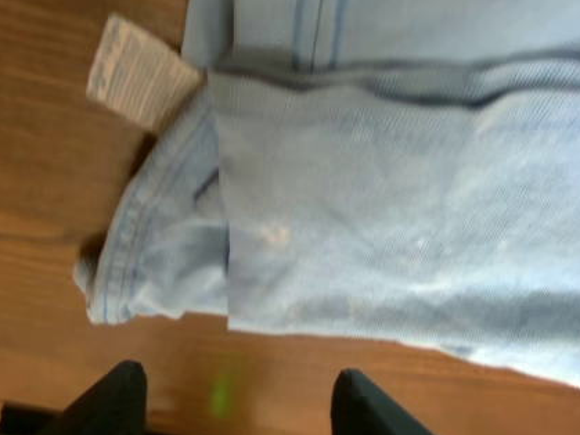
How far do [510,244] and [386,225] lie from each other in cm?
4.0

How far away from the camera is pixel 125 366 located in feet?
0.28

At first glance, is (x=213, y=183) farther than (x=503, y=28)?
Yes

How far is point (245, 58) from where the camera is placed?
0.12 metres

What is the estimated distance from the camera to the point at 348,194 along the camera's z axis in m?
0.14

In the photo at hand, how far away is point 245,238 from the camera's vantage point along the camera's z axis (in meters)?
0.15

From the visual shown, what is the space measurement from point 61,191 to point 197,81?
68mm

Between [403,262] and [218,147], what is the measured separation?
72mm

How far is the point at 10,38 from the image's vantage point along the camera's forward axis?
0.11 metres

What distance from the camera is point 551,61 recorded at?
0.383ft

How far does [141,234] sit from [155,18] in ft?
0.21

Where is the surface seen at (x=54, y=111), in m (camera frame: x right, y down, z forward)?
(-0.071, -0.032, 0.128)

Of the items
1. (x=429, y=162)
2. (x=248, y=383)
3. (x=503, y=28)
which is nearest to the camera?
(x=503, y=28)

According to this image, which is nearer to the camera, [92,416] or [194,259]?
[92,416]

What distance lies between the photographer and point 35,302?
0.20 meters

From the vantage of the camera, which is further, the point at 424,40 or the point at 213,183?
the point at 213,183

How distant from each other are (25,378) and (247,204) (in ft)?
0.70

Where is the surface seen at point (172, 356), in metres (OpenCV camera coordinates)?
(-0.062, 0.074, 0.231)

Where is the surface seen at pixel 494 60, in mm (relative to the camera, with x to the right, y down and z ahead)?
(51, -39, 119)

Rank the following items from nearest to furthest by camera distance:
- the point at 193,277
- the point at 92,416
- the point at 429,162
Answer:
the point at 92,416 < the point at 429,162 < the point at 193,277

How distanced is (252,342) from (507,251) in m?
0.12

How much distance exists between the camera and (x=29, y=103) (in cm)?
12.6

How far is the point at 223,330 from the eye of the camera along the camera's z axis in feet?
0.69
